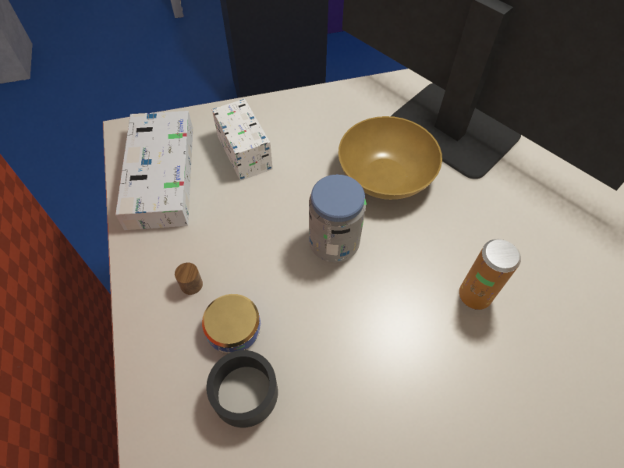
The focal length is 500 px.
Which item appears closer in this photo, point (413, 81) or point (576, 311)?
point (576, 311)

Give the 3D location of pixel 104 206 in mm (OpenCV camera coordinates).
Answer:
(-809, -108, 1943)

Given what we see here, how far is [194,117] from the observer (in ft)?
3.291

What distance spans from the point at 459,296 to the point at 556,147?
307 millimetres

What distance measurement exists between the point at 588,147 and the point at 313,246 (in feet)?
1.537

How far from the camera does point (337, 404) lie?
2.312 feet

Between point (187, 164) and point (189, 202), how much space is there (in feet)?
0.233

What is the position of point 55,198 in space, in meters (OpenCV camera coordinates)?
(-1.011, -0.140, 1.962)

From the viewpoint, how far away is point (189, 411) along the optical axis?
698mm

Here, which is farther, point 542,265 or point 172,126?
point 172,126

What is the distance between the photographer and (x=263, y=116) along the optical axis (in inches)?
39.58

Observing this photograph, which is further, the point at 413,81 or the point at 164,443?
the point at 413,81

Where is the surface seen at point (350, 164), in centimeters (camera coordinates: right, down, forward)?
(7.1, -12.7, 91.2)

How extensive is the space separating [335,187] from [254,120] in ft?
0.812

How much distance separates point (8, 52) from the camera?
219.4cm

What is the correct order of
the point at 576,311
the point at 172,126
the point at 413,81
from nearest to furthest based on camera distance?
1. the point at 576,311
2. the point at 172,126
3. the point at 413,81

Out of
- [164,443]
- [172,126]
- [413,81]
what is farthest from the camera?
[413,81]

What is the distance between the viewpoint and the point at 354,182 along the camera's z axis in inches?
29.44

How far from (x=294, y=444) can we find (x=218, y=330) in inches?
7.48

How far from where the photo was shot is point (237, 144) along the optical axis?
2.838 ft

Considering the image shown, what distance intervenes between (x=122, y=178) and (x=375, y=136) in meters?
0.462

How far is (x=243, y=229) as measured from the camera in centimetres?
86.0

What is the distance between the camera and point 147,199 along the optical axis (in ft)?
2.735
